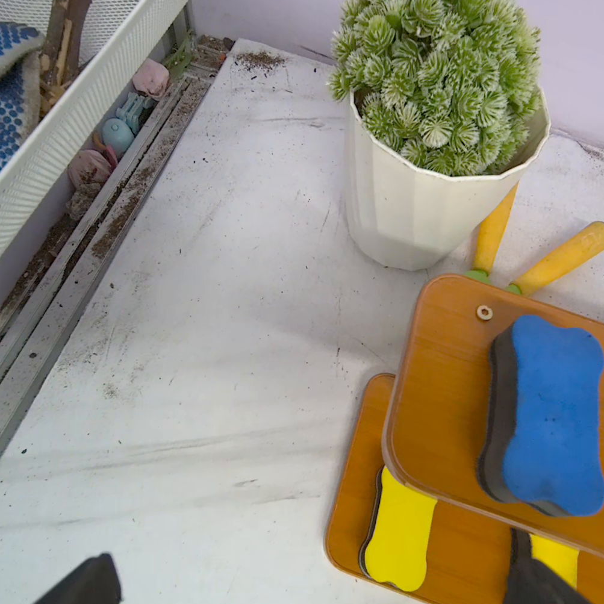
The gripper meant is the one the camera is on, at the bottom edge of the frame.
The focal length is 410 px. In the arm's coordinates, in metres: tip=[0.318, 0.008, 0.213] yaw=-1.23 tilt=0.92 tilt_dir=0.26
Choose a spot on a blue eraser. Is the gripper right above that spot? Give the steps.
Blue eraser: pixel (541, 445)
Where the gripper would land: (288, 567)
Error right in the image ≈ 0.085 m
Error up in the image ≈ 0.039 m
Image right, in the arm's axes = (cos(yaw), sin(yaw)) = (cos(-1.23), sin(-1.23)) = (0.334, -0.942)
Image up, in the arm's axes = (-sin(yaw), cos(yaw)) = (0.942, 0.334)
Move = error right × image right + error up × image up = 0.085 × (0.334, -0.942) + 0.039 × (0.942, 0.334) = (0.065, -0.067) m
Target = tip + move = (0.318, 0.008) + (0.065, -0.067) = (0.383, -0.059) m
Distance to move = √(0.065² + (-0.067)²) = 0.093 m
Lined up (within 0.02 m)? 0.093 ≥ 0.02, so no
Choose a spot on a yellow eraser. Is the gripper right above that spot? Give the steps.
Yellow eraser: pixel (393, 556)
Where the gripper would land: (288, 567)
Error right in the image ≈ 0.065 m
Error up in the image ≈ 0.006 m
Image right, in the arm's axes = (cos(yaw), sin(yaw)) = (cos(-1.23), sin(-1.23)) = (0.334, -0.942)
Image up, in the arm's axes = (-sin(yaw), cos(yaw)) = (0.942, 0.334)
Move = error right × image right + error up × image up = 0.065 × (0.334, -0.942) + 0.006 × (0.942, 0.334) = (0.027, -0.059) m
Target = tip + move = (0.318, 0.008) + (0.027, -0.059) = (0.345, -0.051) m
Distance to move = √(0.027² + (-0.059)²) = 0.065 m
Lined up (within 0.02 m)? 0.065 ≥ 0.02, so no
